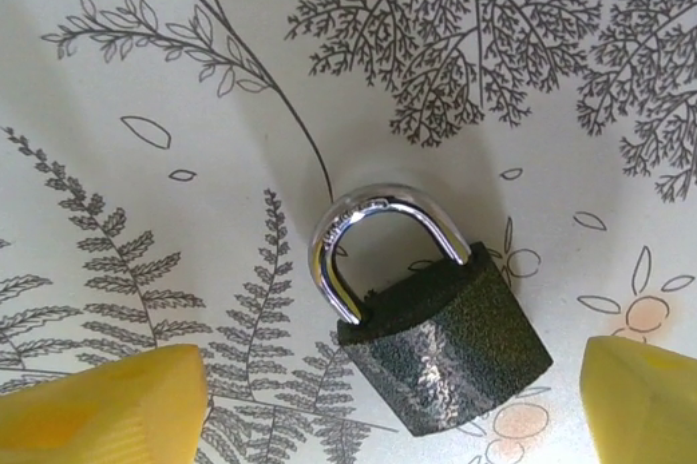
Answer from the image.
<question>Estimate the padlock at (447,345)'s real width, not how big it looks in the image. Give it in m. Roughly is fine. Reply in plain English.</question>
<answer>The span of the padlock at (447,345) from edge to edge is 0.03 m.</answer>
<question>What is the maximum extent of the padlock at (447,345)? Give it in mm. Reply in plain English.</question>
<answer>From one end to the other, the padlock at (447,345) is roughly 49 mm.</answer>
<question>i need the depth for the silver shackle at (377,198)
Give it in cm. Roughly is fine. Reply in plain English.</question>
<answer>The silver shackle at (377,198) lies at roughly 9 cm from the camera.</answer>
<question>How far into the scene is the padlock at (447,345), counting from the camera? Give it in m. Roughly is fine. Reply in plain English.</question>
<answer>The z-distance from the camera to the padlock at (447,345) is 0.09 m.</answer>
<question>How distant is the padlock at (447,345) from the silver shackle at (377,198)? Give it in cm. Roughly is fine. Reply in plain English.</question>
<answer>In the real scene, the silver shackle at (377,198) and the padlock at (447,345) are separated by 3 cm, point to point.</answer>
